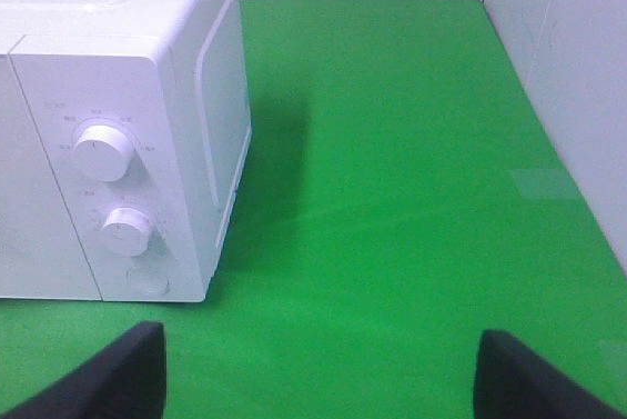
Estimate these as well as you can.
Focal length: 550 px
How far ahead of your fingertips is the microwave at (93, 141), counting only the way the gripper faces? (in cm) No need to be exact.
Roughly 27 cm.
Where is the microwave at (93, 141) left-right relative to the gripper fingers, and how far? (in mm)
150 mm left, more or less.
